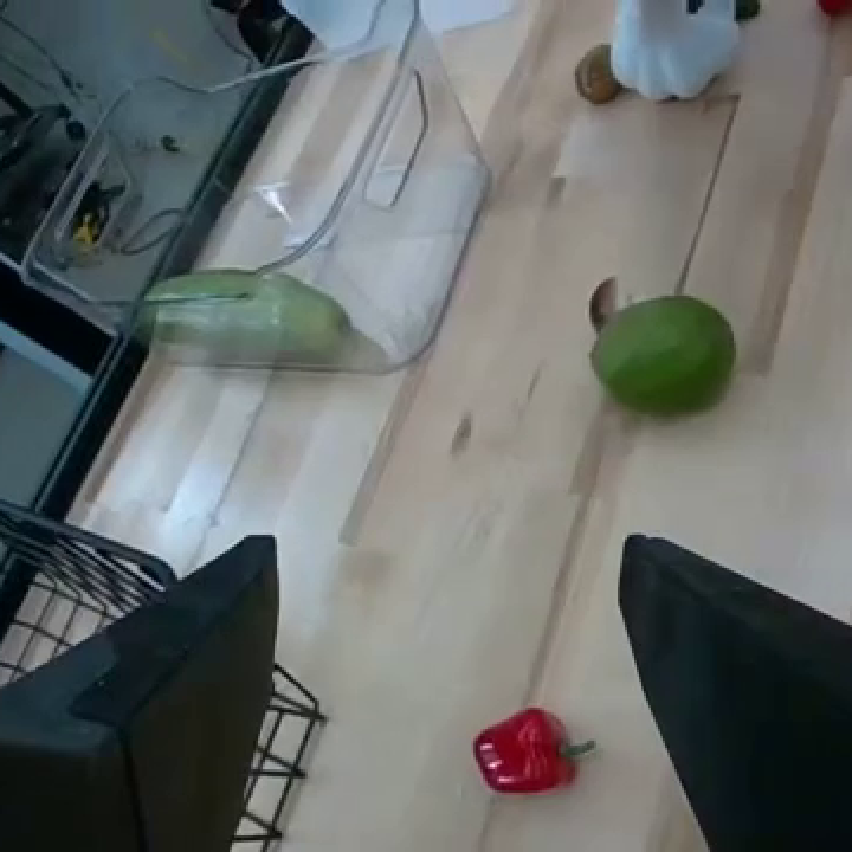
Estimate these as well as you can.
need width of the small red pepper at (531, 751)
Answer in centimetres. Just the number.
3.3
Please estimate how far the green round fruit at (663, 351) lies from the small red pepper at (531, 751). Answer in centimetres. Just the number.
15.3
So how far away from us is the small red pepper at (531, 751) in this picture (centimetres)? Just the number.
26.5
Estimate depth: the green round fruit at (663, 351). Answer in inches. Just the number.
11.4
